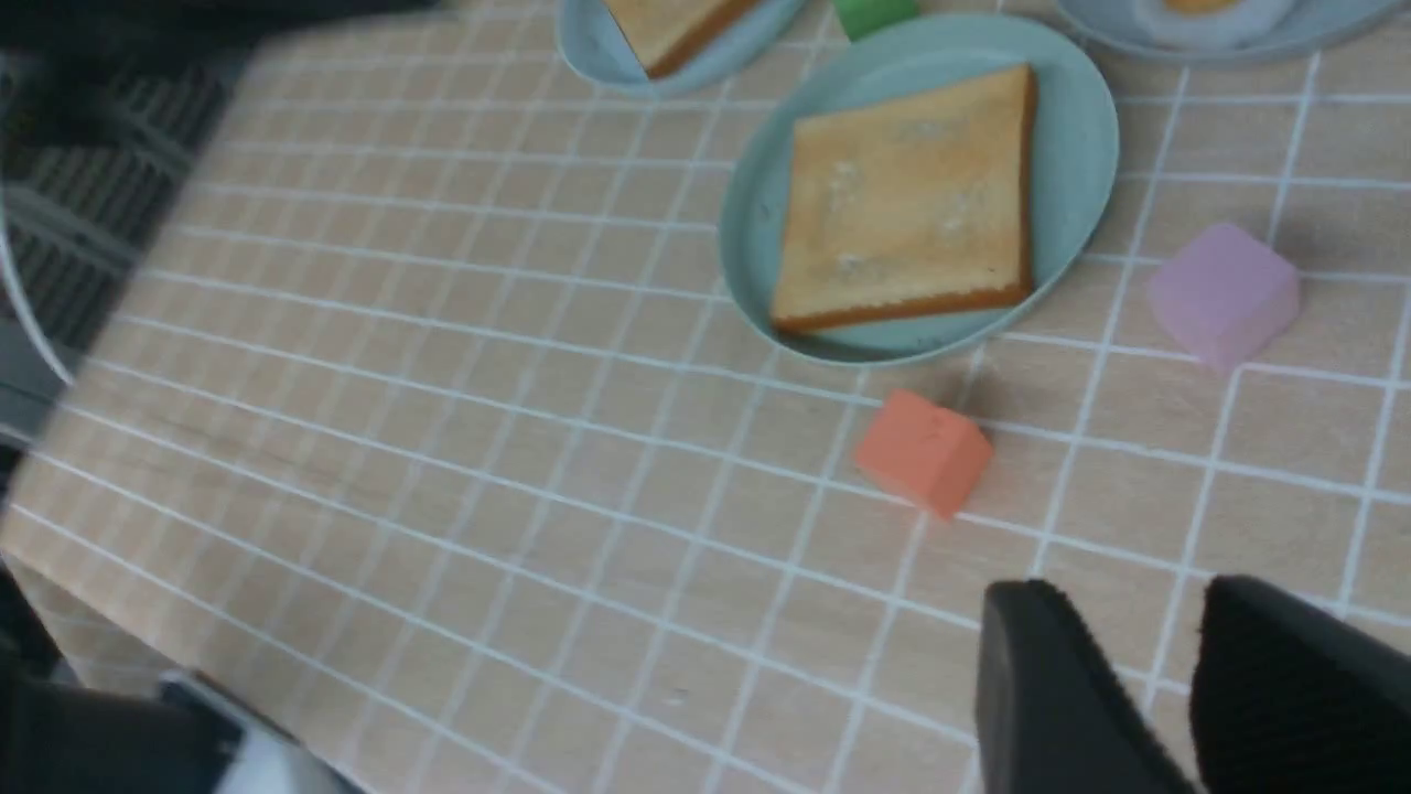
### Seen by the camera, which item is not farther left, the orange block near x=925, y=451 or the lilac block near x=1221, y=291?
the lilac block

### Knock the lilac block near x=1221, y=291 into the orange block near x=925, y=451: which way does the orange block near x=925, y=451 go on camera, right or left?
left

